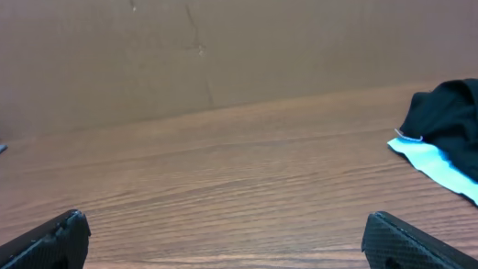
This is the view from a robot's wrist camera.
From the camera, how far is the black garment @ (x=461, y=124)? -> Estimated at 13.8 inches.
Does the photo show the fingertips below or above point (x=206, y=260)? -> The fingertips appear above point (x=206, y=260) in the photo.
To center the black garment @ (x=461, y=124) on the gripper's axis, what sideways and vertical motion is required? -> The in-plane displacement from the gripper axis to the black garment @ (x=461, y=124) amounts to 11.0 inches to the right and 3.2 inches down.
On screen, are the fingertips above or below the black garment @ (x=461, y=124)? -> The fingertips appear below the black garment @ (x=461, y=124) in the image.
